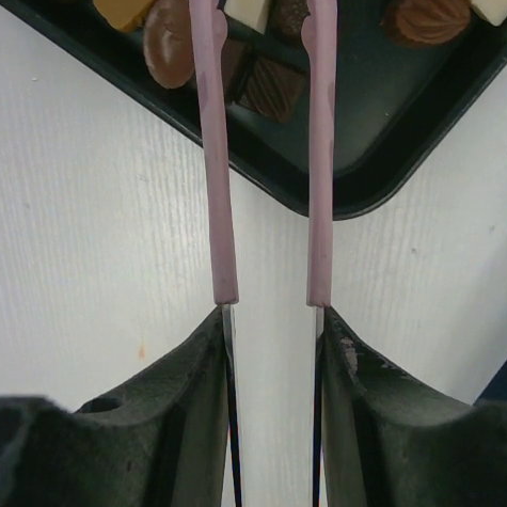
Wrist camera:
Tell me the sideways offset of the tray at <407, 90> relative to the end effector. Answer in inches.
right 2.5
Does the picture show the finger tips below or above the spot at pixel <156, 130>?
below
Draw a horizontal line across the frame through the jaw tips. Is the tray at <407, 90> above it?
yes
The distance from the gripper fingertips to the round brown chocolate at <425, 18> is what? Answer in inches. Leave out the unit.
5.5
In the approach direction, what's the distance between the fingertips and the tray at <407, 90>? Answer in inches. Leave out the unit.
4.6
